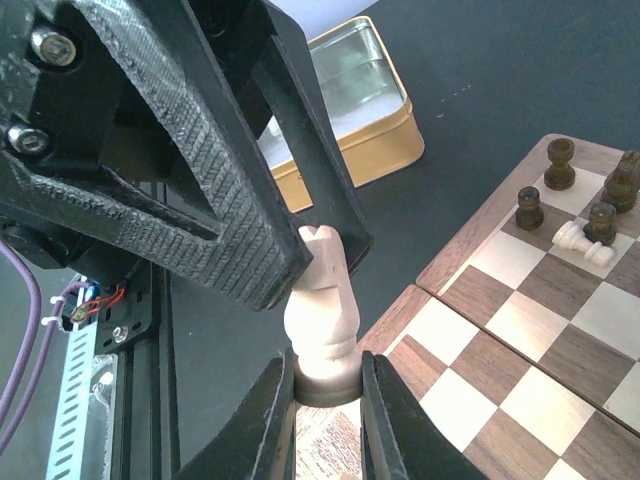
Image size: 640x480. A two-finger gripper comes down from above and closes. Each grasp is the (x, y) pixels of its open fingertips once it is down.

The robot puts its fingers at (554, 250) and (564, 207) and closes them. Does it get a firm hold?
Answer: No

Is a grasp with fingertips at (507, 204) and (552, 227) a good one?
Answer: Yes

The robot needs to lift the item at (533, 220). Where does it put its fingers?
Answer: [[496, 217], [565, 211]]

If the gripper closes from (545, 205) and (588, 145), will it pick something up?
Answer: Yes

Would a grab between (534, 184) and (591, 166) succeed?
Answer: Yes

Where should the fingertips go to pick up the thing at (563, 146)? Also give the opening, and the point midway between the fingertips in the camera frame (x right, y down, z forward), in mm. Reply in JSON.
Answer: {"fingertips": [[527, 174], [596, 171]], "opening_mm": 36, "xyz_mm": [151, -42, 239]}

